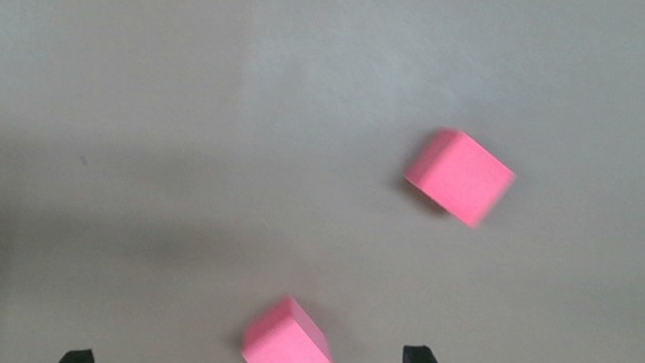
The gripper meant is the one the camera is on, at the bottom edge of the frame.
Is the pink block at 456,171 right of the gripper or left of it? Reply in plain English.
Relative to the end effector, the pink block at 456,171 falls on the right.
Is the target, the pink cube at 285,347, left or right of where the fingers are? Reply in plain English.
With the gripper as reference, the pink cube at 285,347 sits to the right.
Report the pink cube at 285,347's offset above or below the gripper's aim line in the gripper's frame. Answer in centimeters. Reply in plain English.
The up/down move of the end effector in its own frame that lines it up with the pink cube at 285,347 is 13.7 centimeters down.
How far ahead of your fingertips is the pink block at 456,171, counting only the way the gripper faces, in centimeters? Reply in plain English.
Counting only the direction the gripper points, the pink block at 456,171 is ahead of the jaw tips by 29.1 centimeters.
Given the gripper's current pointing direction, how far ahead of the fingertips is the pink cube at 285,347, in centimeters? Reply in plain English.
In the gripper's forward direction, the gap from the tips to the pink cube at 285,347 measures 29.1 centimeters.
